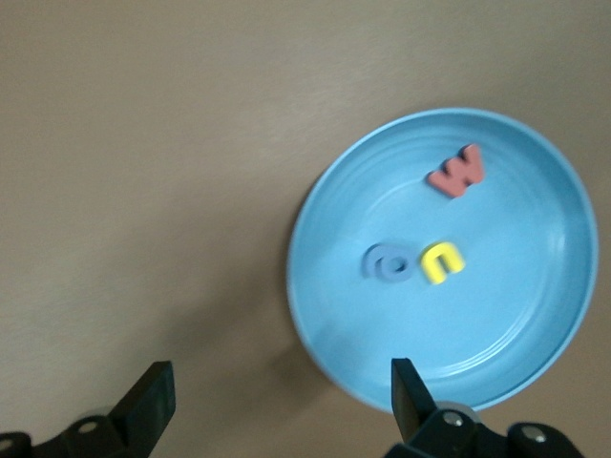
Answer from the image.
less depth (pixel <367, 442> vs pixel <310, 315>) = pixel <310, 315>
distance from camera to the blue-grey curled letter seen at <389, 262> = 0.25 metres
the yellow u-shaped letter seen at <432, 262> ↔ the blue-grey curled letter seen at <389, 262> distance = 0.03 metres
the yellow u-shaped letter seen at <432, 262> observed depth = 0.24 metres
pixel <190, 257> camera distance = 0.24 metres
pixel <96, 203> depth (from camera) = 0.23 metres
